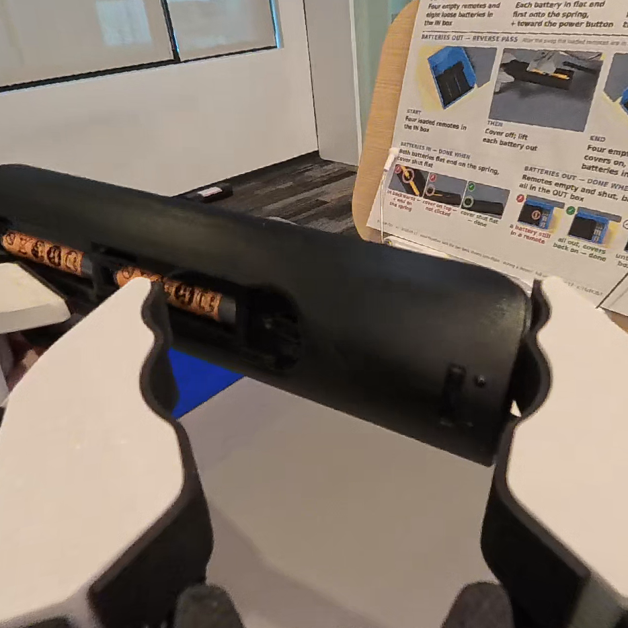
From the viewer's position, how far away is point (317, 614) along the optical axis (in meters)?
0.368

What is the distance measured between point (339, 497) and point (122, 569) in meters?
0.398

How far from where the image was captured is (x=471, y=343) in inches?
4.21

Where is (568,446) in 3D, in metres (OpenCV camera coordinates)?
(0.038, 0.019, 0.077)

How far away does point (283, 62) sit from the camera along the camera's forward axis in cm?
342.1

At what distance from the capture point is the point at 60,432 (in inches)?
3.35

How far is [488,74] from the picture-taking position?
434mm

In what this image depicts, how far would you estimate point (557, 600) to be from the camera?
66 mm

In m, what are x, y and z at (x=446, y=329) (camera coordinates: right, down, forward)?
(0.028, 0.003, 0.110)

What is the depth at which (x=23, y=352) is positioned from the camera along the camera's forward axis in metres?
0.231

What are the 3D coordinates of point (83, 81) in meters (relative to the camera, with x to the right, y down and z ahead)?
(-1.119, -1.158, 2.734)

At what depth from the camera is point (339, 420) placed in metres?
0.519

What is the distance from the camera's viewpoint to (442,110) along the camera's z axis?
47.0 centimetres
